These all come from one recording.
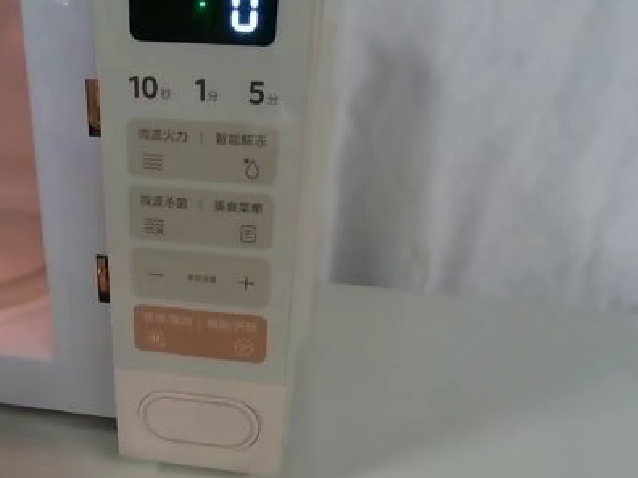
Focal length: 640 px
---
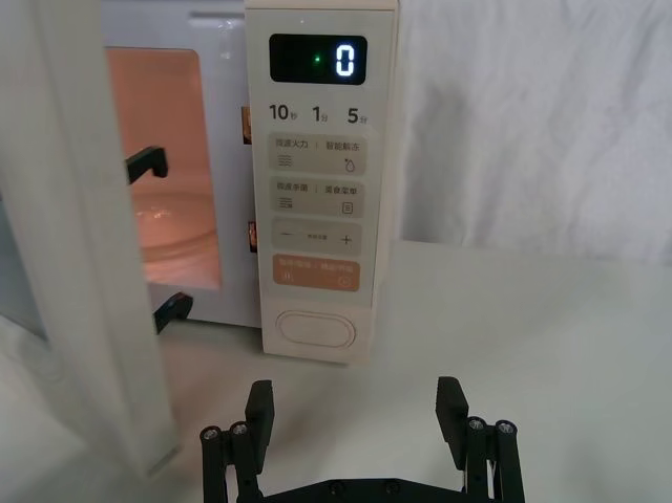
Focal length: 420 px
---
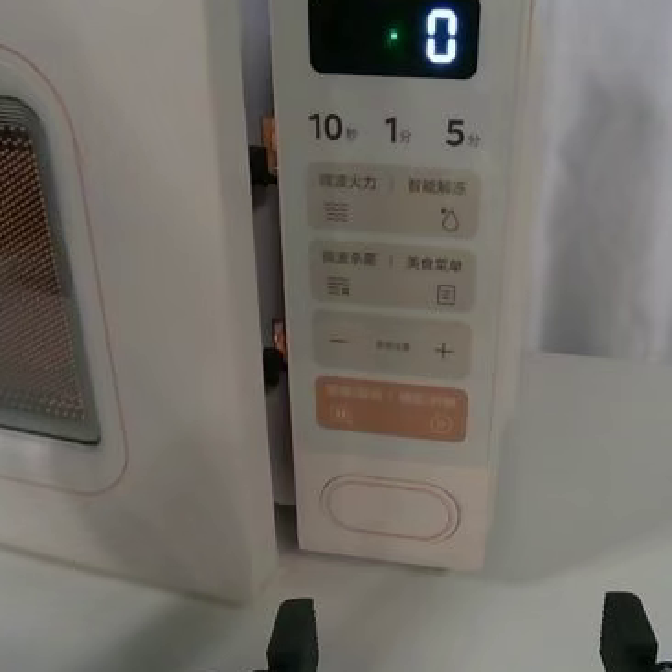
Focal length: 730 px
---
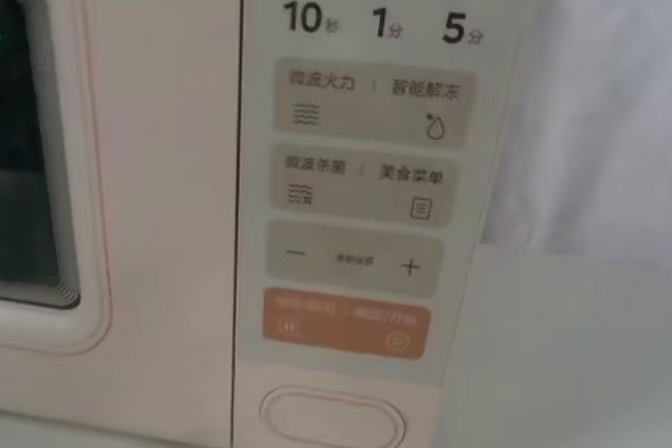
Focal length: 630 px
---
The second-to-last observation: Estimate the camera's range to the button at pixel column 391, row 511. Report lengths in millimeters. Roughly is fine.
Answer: The button at pixel column 391, row 511 lies at roughly 297 mm from the camera.
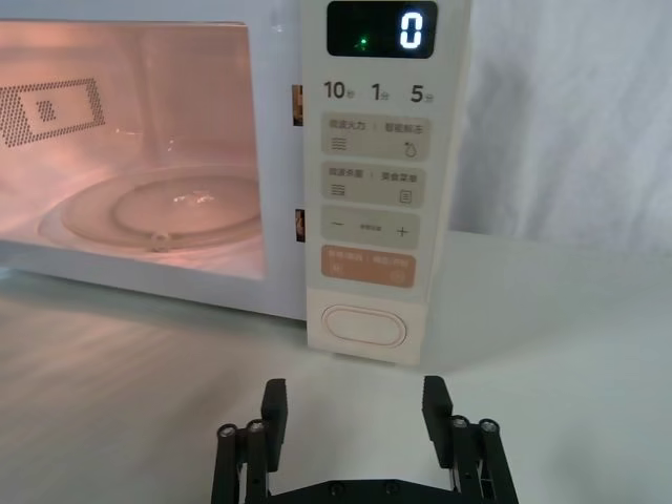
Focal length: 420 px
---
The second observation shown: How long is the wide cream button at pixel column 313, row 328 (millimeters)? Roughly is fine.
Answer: The longest side of the wide cream button at pixel column 313, row 328 is approximately 58 mm.
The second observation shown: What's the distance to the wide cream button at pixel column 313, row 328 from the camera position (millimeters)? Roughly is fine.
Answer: Looking through the camera, the wide cream button at pixel column 313, row 328 is about 296 mm away.
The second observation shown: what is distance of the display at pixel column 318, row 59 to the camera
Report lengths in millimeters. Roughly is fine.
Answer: The depth of the display at pixel column 318, row 59 is 219 mm.
